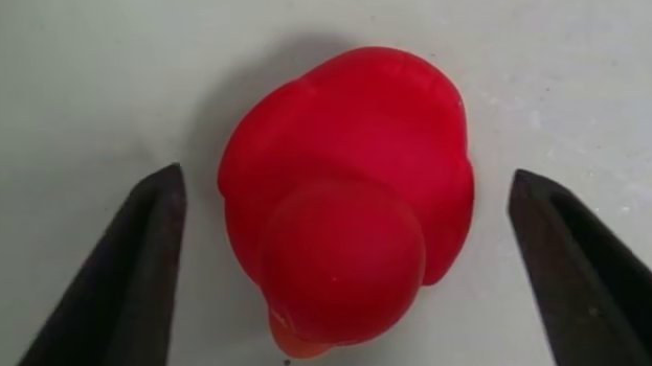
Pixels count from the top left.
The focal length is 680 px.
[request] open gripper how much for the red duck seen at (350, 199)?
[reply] 45 mm
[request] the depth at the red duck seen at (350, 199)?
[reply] 102 mm
